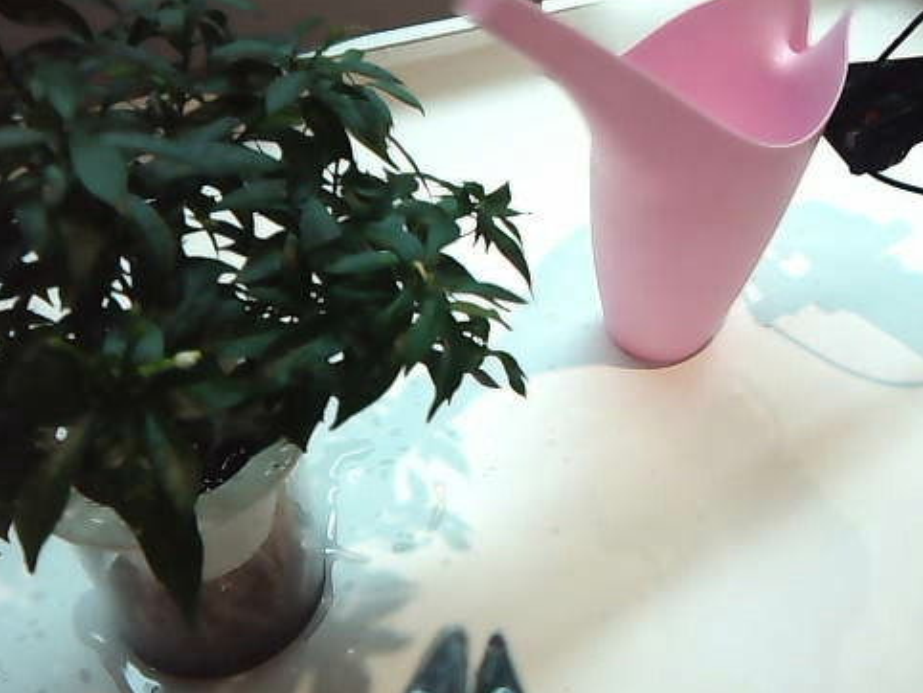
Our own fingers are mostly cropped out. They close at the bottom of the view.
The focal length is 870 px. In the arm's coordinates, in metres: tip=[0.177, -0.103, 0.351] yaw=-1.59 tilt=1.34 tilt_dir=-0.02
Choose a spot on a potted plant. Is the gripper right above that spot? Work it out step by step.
Potted plant: at (182, 357)
Going straight down, the gripper lands: below the image
Offset right in the image: about -0.064 m
Offset up in the image: about 0.075 m
Image right, in the arm's axes = (cos(yaw), sin(yaw)) = (cos(-1.59), sin(-1.59)) = (-0.019, -1.000)
Image up, in the arm's axes = (-sin(yaw), cos(yaw)) = (1.000, -0.019)
Move = offset right * image right + offset up * image up = -0.064 * (-0.019, -1.000) + 0.075 * (1.000, -0.019) = (0.076, 0.063) m
New position = tip + move = (0.177, -0.103) + (0.076, 0.063) = (0.253, -0.040) m
Length of the move = sqrt(0.076^2 + 0.063^2) = 0.099 m
Lined up (within 0.02 m)? 0.099 >= 0.02, so no
